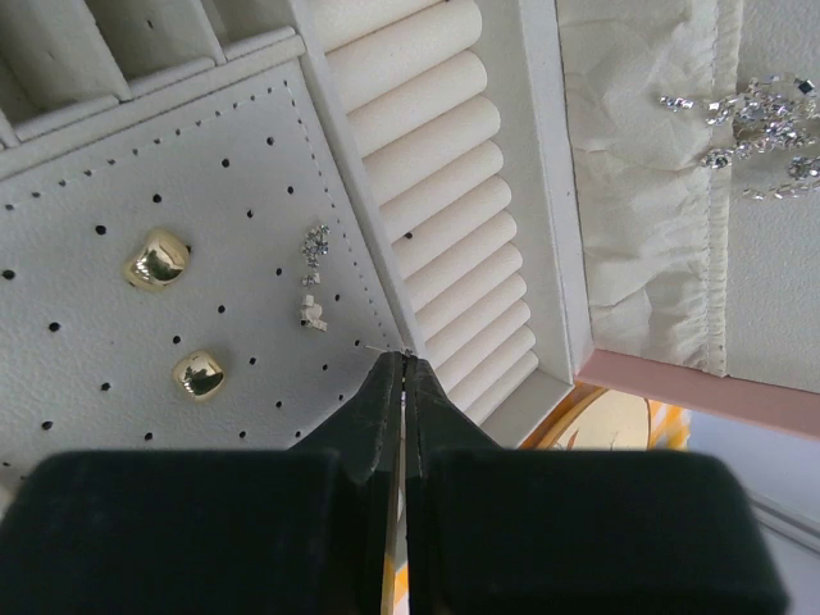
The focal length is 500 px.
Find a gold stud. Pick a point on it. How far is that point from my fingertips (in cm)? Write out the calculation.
Where the fingertips would meet: at (402, 367), depth ~ 14.9 cm
Gold stud: at (160, 262), depth ~ 10.1 cm
Forward = object depth - fingertip depth = 10.1 - 14.9 = -4.8 cm
Right of the fingertips ~ -4.8 cm
Down from the fingertips ~ -2.7 cm
Distance = sqrt(forward**2 + right**2 + down**2) = sqrt((-4.8)**2 + (-4.8)**2 + (-2.7)**2) = 7.3 cm
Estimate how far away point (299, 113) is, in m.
0.12
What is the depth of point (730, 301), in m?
0.18
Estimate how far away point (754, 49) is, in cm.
13.2
